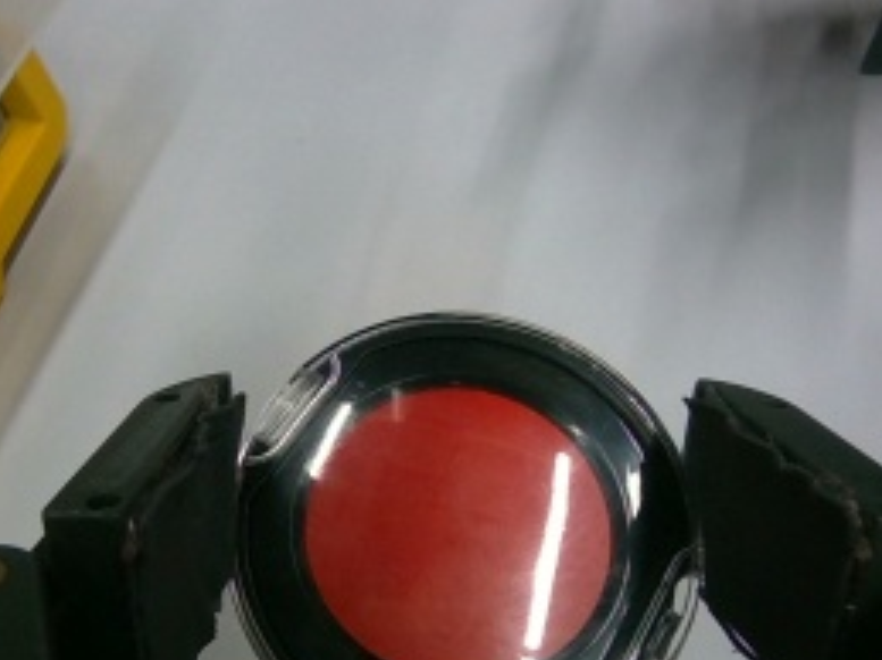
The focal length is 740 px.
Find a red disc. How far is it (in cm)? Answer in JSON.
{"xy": [458, 525], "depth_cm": 8.5}
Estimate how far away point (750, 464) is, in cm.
7.8
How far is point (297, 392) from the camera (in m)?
0.092
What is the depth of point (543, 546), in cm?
8.5
